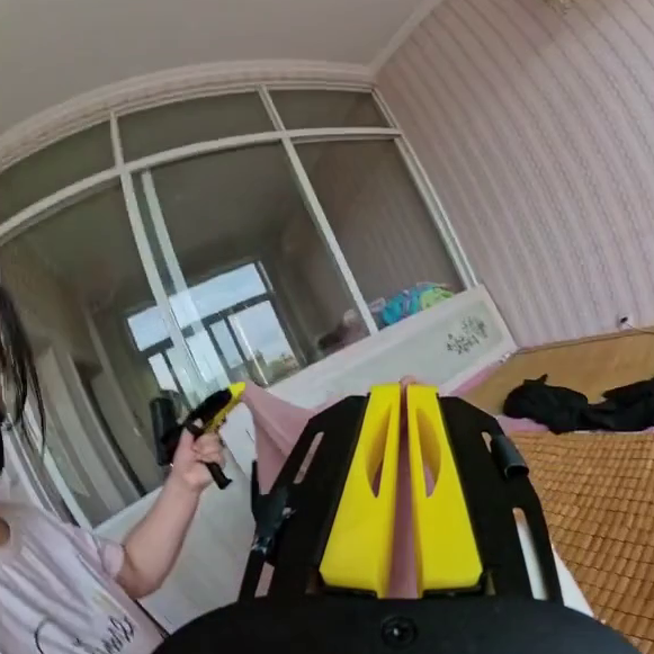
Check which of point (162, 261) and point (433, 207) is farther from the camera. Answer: Point (433, 207).
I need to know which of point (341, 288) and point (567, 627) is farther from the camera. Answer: Point (341, 288).
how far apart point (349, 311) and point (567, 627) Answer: About 1.99m.
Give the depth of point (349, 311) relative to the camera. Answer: About 2.01m.
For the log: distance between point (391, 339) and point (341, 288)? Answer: About 0.47m.
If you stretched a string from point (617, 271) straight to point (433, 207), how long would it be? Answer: About 1.44m.
